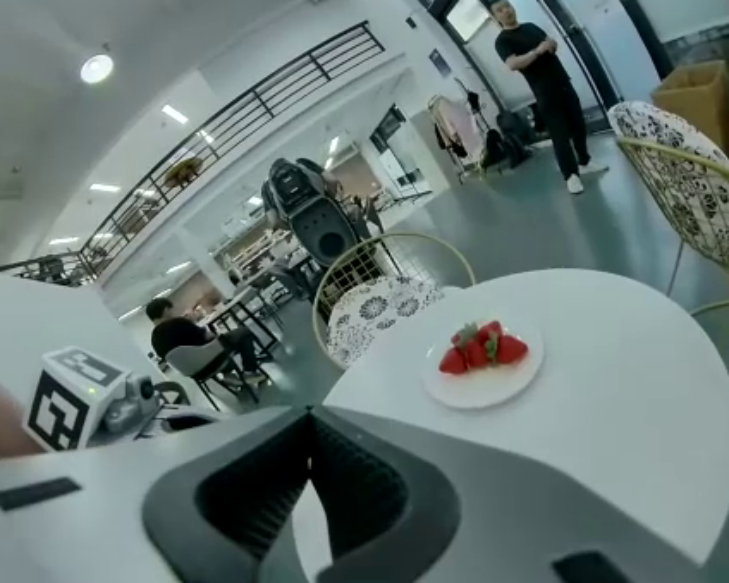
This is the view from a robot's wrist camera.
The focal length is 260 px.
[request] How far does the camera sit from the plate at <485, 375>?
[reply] 0.28 m
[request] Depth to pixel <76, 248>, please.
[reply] 3.55 m
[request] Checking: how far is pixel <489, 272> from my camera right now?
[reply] 1.91 m
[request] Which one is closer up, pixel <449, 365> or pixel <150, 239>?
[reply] pixel <449, 365>
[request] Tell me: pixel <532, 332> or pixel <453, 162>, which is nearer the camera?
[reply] pixel <532, 332>
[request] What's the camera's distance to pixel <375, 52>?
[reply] 3.74 m
